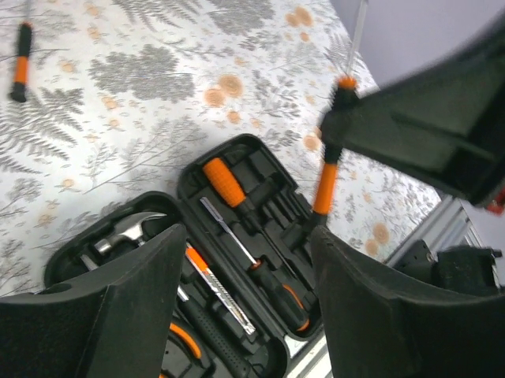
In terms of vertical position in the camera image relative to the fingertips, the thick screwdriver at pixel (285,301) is further down.
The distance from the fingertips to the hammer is 7.9 inches.
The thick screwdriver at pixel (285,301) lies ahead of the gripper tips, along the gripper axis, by 2.0 inches.
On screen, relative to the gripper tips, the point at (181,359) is lower.
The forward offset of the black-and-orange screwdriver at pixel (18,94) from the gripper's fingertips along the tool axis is 7.5 inches.
